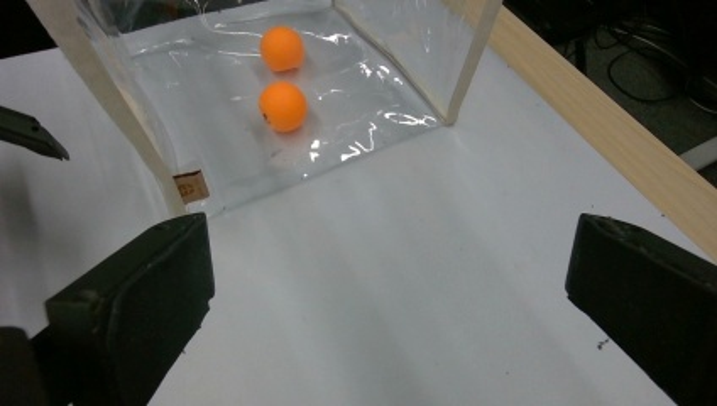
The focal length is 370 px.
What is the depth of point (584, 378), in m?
0.236
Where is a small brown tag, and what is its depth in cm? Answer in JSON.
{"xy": [190, 181], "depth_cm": 23.2}
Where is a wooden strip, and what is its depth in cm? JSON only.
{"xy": [680, 193], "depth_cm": 33.9}
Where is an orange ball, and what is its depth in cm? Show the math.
Pixel: (283, 46)
Endpoints: (260, 53), (302, 44)
Size in the image = √((302 − 260)² + (53 − 44)²) = 43 px
Real size ≈ 3.9 cm
Depth = focal length × real size / size in the image = 370 × 3.9 / 43 = 33.6 cm
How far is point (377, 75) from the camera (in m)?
0.365
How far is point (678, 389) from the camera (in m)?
0.064
